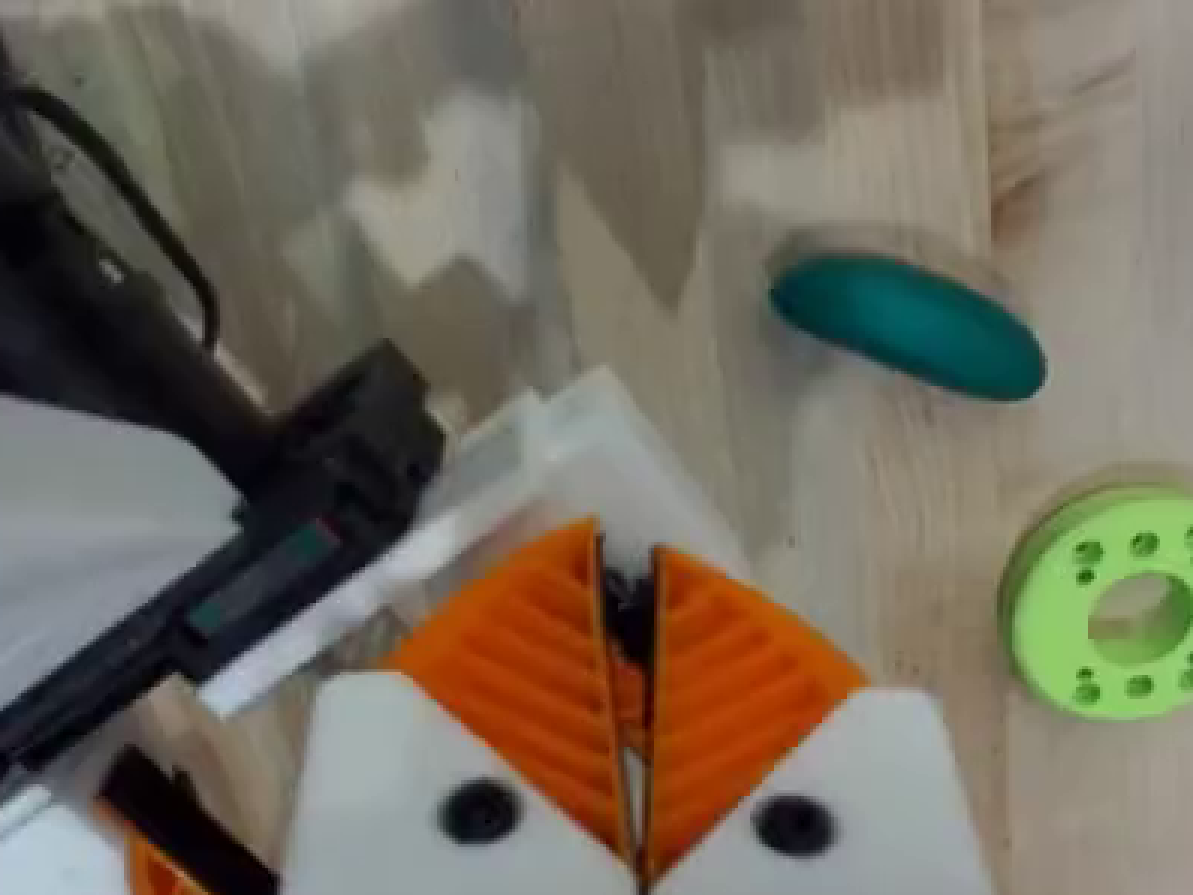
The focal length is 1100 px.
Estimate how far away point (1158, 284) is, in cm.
36.1
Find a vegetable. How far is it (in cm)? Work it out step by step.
Pixel: (908, 320)
Edge pixels: (776, 266), (1045, 371)
Apparent span = √((1045 - 776)² + (371 - 266)²) = 289 px
True span ≈ 9.0 cm
Depth = focal length × true span / apparent span = 1100 × 9.0 / 289 = 34.3 cm
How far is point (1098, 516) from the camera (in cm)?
37.4
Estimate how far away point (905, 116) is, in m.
0.339
